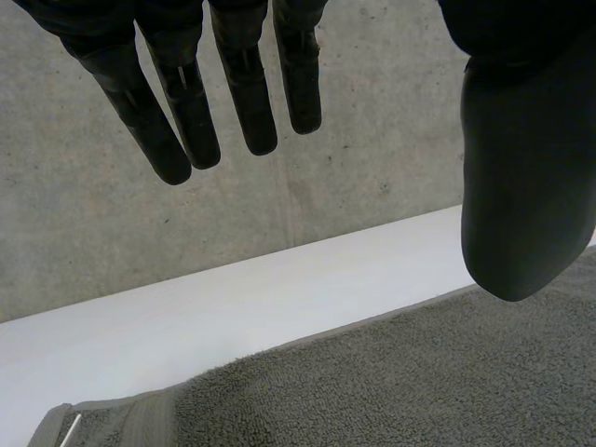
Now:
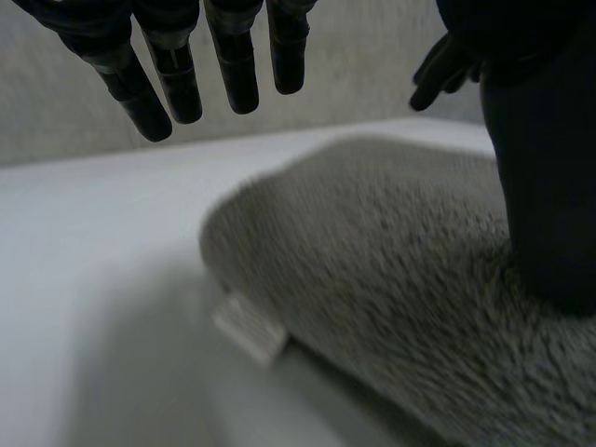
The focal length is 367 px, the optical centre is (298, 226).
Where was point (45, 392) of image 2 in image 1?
out of view
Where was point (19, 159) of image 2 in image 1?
[203, 264]
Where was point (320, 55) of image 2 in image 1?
[445, 142]
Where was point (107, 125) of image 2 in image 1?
[269, 228]
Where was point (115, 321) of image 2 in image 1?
out of view
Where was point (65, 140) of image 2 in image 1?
[237, 244]
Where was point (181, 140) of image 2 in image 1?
[326, 233]
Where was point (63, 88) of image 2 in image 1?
[238, 202]
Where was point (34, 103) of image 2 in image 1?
[217, 218]
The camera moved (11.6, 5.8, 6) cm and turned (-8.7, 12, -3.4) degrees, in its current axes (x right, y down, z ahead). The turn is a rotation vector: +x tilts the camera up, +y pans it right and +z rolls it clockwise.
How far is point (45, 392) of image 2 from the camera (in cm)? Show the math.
Match in image 1: out of view, so can't triangulate
Estimated depth ~ 16.7 cm
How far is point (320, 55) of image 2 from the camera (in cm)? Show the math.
Match in image 1: (445, 142)
Lens distortion: small
Without the rotation = (445, 142) rotated by (8.7, -12, 3.4) degrees = (372, 94)
Disparity in x = 372 - 320 = 52 px
Pixels from centre = 372 - 298 = 74 px
Depth = (focal length * move right - pixels from centre * move ahead) / disparity = (367 * 11.6 - 74 * 6) / 52 = (4257.2 - 444) / 52 = 3813.2 / 52 = 73.3 cm
